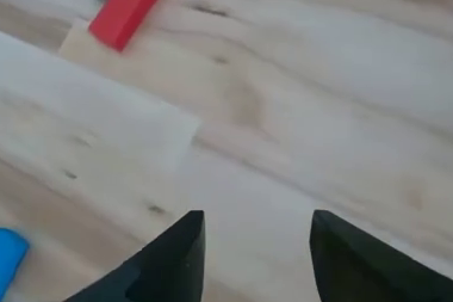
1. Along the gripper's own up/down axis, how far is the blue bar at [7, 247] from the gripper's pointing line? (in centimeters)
Around 10.0 centimetres down, I think.
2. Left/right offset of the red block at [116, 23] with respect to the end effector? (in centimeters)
Roughly 9.6 centimetres to the left for the red block at [116, 23].
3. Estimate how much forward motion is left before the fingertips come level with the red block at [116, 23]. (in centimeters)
22.5 centimetres forward.
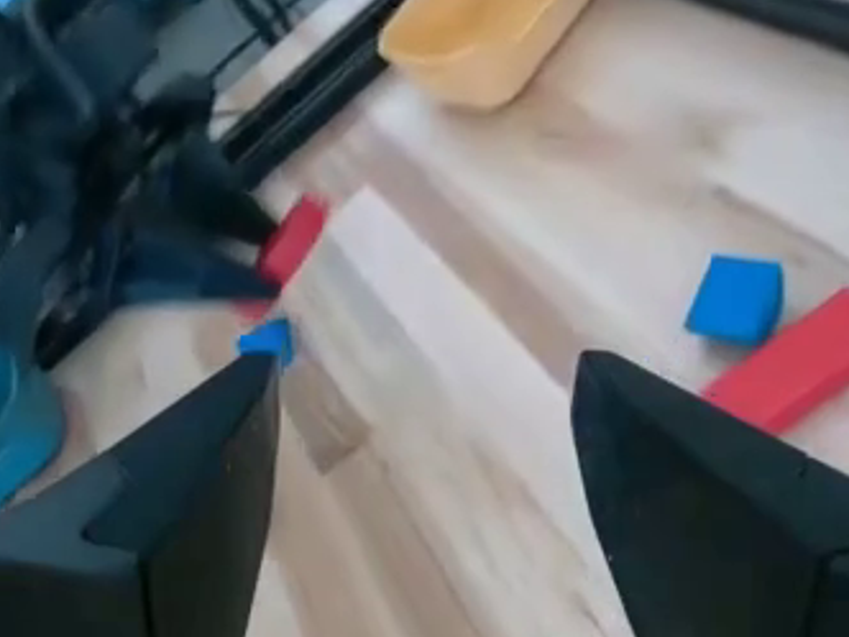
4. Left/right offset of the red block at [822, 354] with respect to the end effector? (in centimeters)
Roughly 17.7 centimetres to the right for the red block at [822, 354].
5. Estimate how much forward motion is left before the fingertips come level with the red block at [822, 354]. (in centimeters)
20.0 centimetres forward.
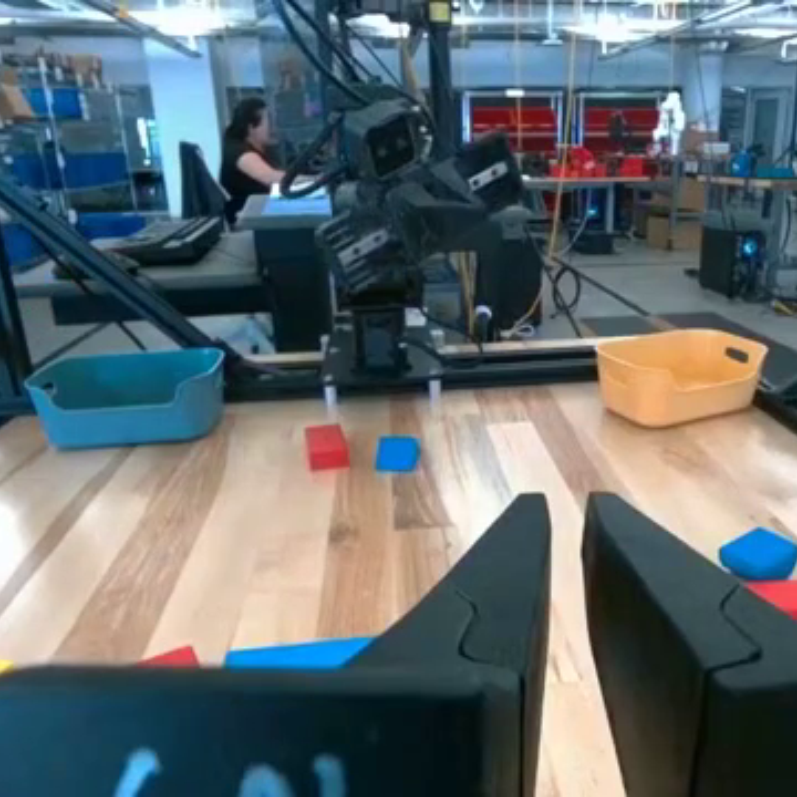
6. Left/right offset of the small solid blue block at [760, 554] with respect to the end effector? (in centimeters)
Roughly 14.0 centimetres to the right for the small solid blue block at [760, 554].
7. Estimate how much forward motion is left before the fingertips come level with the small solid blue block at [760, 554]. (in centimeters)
26.5 centimetres forward.
